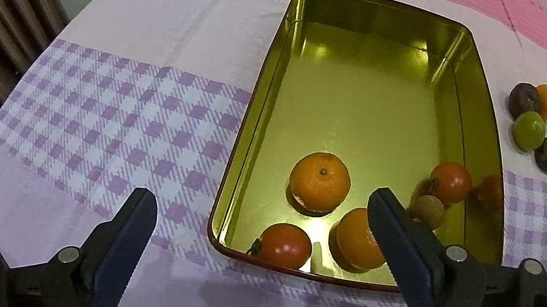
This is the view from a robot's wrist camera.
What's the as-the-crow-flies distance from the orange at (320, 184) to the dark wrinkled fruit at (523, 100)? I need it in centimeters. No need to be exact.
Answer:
24 cm
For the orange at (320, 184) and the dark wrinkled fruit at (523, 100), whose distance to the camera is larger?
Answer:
The dark wrinkled fruit
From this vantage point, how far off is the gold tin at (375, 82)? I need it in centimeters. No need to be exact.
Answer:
26 cm
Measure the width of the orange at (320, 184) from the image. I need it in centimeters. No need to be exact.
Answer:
4 cm
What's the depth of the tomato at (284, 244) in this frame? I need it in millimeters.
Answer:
156 mm
